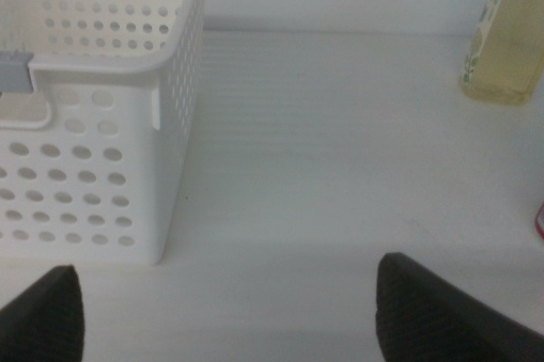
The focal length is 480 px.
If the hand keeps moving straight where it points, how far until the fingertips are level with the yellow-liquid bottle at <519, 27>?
13.8 inches.
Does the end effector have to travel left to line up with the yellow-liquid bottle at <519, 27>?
No.
